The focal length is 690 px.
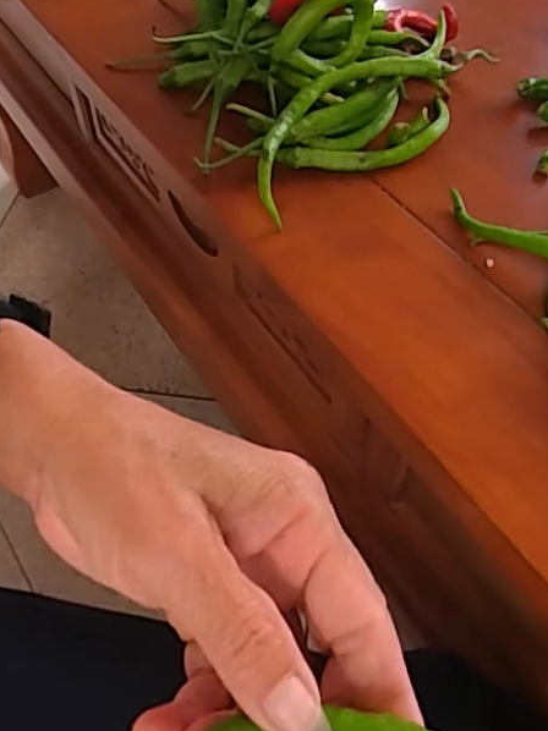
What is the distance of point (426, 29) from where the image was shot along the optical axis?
443mm

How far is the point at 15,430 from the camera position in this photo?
0.212m

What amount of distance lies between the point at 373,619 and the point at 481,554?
0.847ft

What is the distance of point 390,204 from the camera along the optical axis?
365mm

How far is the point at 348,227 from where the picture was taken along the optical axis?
13.94 inches

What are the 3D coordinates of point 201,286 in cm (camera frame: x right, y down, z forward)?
(-6.2, -6.8, 58.3)

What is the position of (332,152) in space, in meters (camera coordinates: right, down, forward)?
(0.033, -0.120, 0.374)

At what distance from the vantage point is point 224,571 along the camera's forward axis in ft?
0.601

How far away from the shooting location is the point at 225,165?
37.0 centimetres

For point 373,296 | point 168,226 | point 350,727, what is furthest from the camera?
point 168,226

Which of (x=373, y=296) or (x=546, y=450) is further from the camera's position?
(x=373, y=296)

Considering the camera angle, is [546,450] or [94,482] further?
[546,450]

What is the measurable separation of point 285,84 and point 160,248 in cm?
25.8

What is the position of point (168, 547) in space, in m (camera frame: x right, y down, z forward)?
(-0.027, 0.045, 0.183)

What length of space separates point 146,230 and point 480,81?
0.325 m

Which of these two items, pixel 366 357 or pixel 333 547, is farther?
pixel 366 357

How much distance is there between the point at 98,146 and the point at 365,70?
0.363 metres

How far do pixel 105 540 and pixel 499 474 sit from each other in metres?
0.165

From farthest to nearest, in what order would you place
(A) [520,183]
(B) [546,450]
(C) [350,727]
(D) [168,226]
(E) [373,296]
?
(D) [168,226], (A) [520,183], (E) [373,296], (B) [546,450], (C) [350,727]

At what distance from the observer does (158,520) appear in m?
0.184

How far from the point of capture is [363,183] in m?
0.374

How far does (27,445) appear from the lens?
8.26 inches

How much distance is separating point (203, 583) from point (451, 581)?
0.307m
